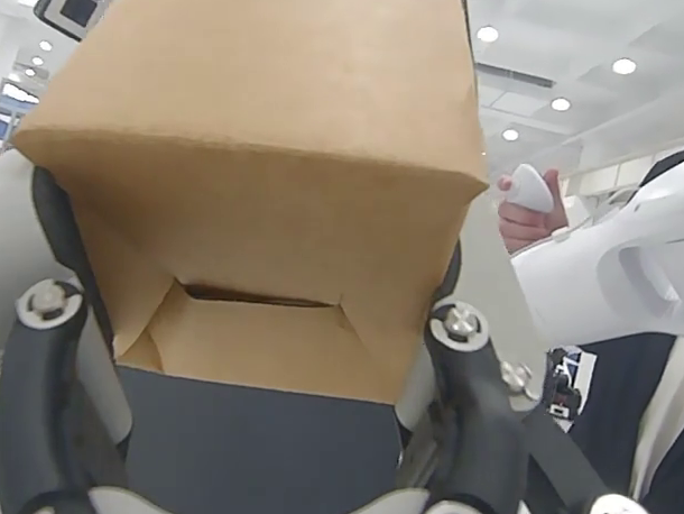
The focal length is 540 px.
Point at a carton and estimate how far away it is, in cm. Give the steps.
Location: (261, 143)
Endpoints: (17, 133), (481, 190)
Apparent size = sqrt((481 - 17)^2 + (190 - 133)^2) = 467 px
True size: about 7.7 cm
Distance = focal length * true size / apparent size = 540 * 7.7 / 467 = 8.9 cm
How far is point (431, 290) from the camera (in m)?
0.10
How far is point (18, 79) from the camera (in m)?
6.45
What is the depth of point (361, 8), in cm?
11.5
